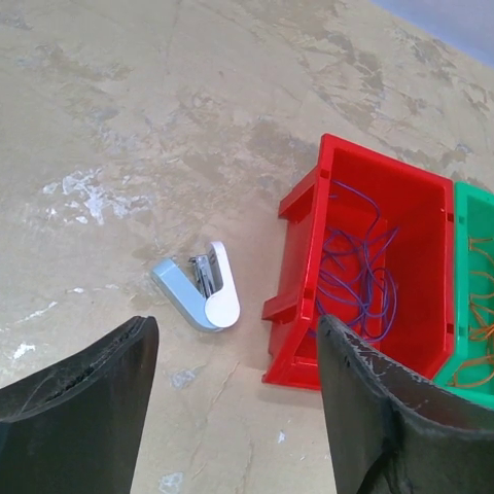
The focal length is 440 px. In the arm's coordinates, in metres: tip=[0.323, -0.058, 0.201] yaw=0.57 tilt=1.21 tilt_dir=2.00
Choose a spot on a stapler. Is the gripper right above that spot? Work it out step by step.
Stapler: at (202, 293)
Spot straight below the gripper: (156, 371)
Offset right in the image ≈ 0.025 m
Offset up in the image ≈ 0.054 m
Image right, in the arm's axes = (cos(yaw), sin(yaw)) = (cos(0.57), sin(0.57)) = (0.842, 0.540)
Image up, in the arm's axes = (-sin(yaw), cos(yaw)) = (-0.540, 0.842)
Move = offset right × image right + offset up × image up = 0.025 × (0.842, 0.540) + 0.054 × (-0.540, 0.842) = (-0.008, 0.059) m
New position = tip + move = (0.323, -0.058) + (-0.008, 0.059) = (0.315, 0.001) m
Distance to move = √((-0.008)² + 0.059²) = 0.060 m
Lined up (within 0.02 m)? 0.060 ≥ 0.02, so no
